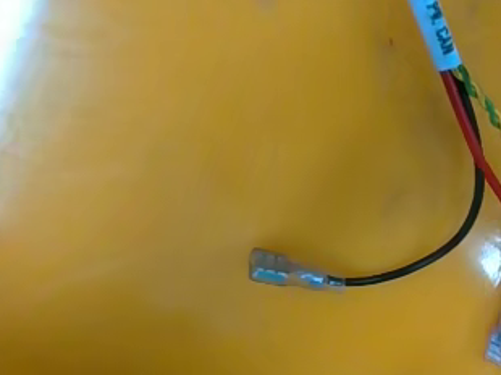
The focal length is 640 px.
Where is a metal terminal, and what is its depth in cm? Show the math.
Pixel: (262, 265)
Edges: (249, 263), (344, 287)
Size in pixels = sqrt((344 - 249)^2 + (287 - 263)^2) = 98 px
Actual size ≈ 2.3 cm
Depth = focal length * actual size / size in pixels = 640 * 2.3 / 98 = 15.0 cm
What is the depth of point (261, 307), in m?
0.153
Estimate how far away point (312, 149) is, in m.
0.135
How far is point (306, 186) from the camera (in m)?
0.139
